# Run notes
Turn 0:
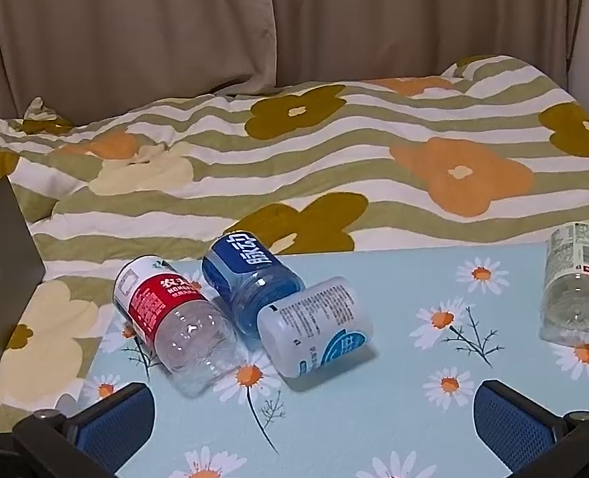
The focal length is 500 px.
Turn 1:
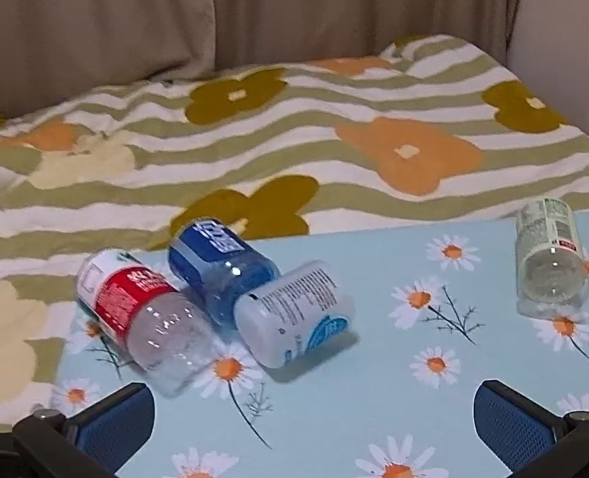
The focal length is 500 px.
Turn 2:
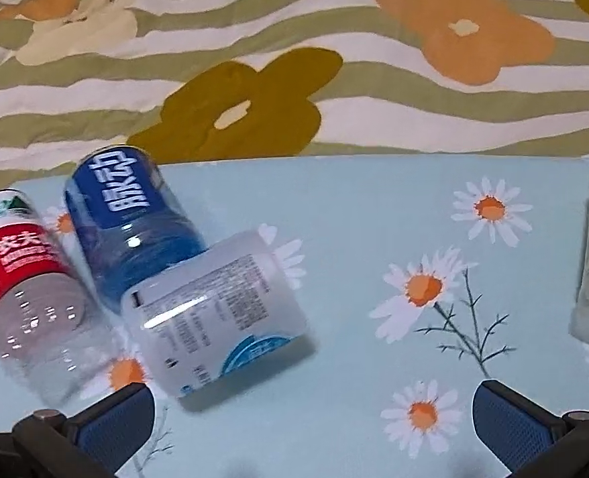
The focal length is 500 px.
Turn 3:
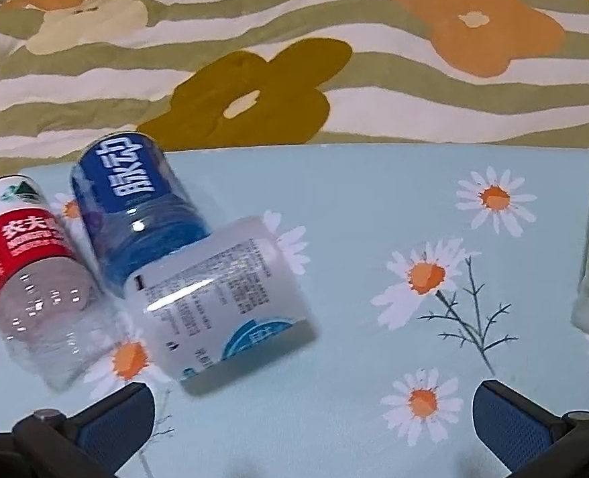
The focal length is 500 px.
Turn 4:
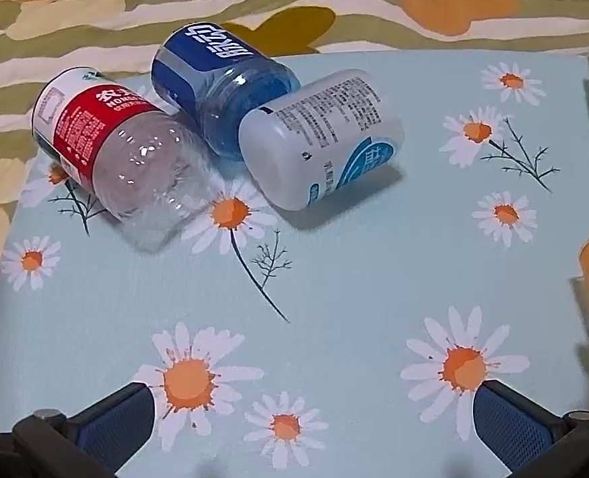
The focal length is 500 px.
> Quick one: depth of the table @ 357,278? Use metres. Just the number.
0.251
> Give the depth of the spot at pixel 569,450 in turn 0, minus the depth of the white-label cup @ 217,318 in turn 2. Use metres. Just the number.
-0.134
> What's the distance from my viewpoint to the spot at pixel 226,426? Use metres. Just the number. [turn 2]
0.234
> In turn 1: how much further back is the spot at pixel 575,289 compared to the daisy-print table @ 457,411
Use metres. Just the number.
0.050
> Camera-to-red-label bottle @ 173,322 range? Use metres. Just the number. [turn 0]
0.362
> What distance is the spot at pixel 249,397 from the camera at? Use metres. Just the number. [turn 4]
0.218
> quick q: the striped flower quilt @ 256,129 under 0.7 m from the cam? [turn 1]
no
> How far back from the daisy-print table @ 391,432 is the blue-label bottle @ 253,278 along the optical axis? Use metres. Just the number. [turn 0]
0.062
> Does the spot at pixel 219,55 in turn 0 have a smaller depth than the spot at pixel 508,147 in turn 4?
no
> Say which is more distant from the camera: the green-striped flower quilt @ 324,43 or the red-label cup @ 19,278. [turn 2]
green-striped flower quilt
